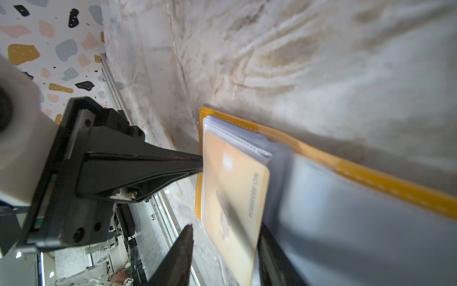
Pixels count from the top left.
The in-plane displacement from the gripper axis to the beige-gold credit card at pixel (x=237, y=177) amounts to 0.01 m to the right and 0.03 m up.
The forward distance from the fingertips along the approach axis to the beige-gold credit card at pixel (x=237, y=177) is 0.01 m.
